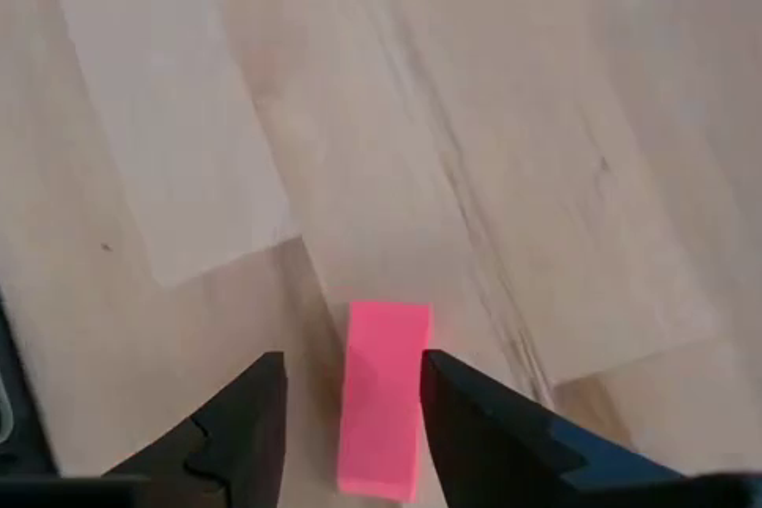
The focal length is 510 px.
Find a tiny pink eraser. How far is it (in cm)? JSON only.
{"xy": [384, 398], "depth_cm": 12.1}
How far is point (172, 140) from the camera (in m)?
0.143
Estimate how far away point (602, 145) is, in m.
0.118
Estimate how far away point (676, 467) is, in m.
0.116
